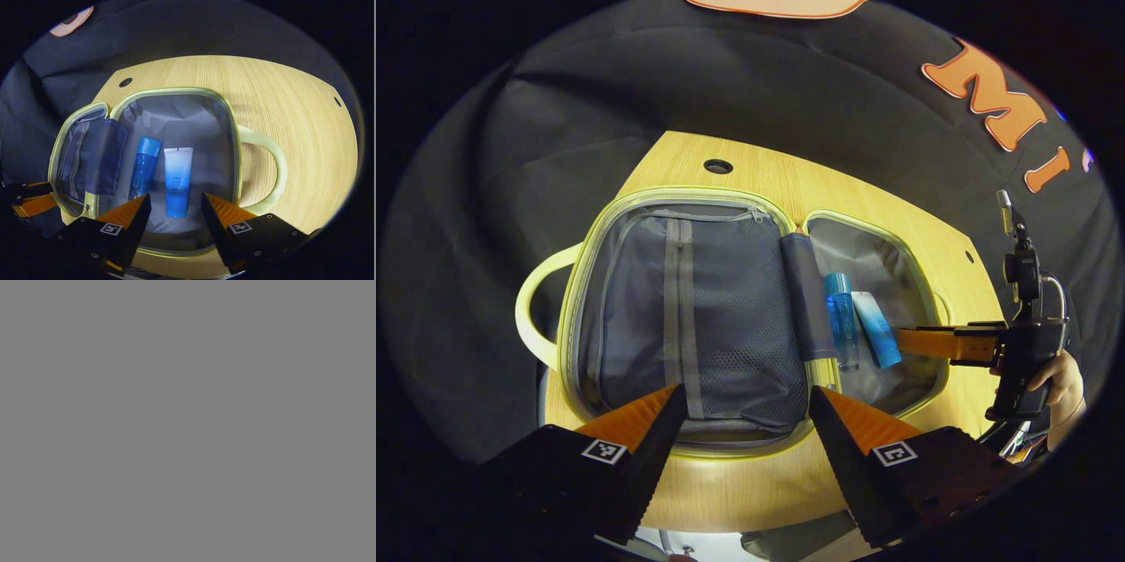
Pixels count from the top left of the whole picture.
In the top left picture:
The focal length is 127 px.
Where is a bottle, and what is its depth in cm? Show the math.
Pixel: (143, 167)
Opposite edges: (133, 167), (154, 172)
Size in the image = sqrt((154 - 133)^2 + (172 - 167)^2) = 22 px
Real size ≈ 3.7 cm
Depth = focal length * real size / size in the image = 127 * 3.7 / 22 = 21.4 cm
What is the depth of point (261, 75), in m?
0.24
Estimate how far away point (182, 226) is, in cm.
16.0
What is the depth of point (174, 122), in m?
0.25
